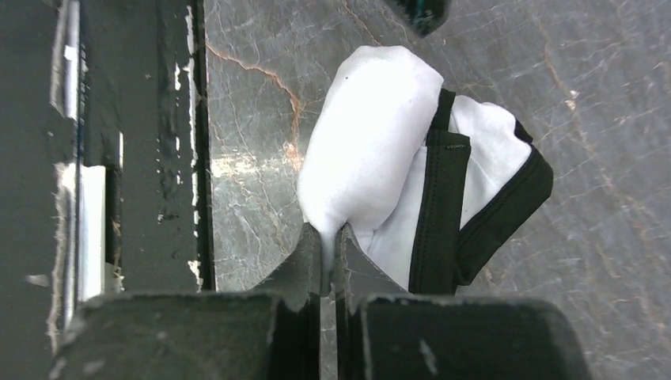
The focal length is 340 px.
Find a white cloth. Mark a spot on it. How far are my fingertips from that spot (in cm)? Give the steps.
Where the fingertips would meet: at (330, 229), depth ≈ 15.0 cm
White cloth: at (380, 103), depth ≈ 13.9 cm
Ahead = object depth − fingertip depth = 13.9 − 15.0 = -1.1 cm
Right of the fingertips ≈ 2.1 cm
Down from the fingertips ≈ -5.2 cm
Straight-line distance = √(ahead² + right² + down²) = √((-1.1)² + 2.1² + (-5.2)²) = 5.7 cm
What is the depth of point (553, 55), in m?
0.203
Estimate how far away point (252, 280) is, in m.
0.174
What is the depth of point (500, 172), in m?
0.160
